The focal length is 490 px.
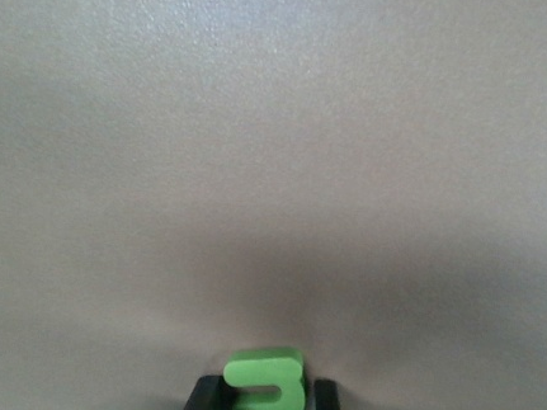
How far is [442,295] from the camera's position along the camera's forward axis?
147 mm

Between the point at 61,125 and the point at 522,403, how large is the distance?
16.7 centimetres

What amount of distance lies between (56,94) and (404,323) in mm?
125

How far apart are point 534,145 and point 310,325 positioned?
0.09 metres

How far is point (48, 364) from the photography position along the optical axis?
0.16 metres

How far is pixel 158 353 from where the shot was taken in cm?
15.7

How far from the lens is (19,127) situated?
0.15 m

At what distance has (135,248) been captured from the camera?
0.15 m

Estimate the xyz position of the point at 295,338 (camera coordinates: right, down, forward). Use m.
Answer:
(0.007, 0.042, 0.152)

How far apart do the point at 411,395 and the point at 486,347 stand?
0.03m

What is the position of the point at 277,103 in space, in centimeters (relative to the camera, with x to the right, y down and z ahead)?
(0.1, -2.9, 14.4)

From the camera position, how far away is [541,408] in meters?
0.15

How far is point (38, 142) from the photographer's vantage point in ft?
0.50

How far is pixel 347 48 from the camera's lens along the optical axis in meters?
0.14

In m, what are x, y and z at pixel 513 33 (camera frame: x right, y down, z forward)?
(0.067, -0.048, 0.136)

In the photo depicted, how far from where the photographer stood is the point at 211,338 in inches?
6.09

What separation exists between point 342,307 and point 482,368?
0.160 feet

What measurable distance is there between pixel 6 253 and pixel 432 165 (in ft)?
0.44
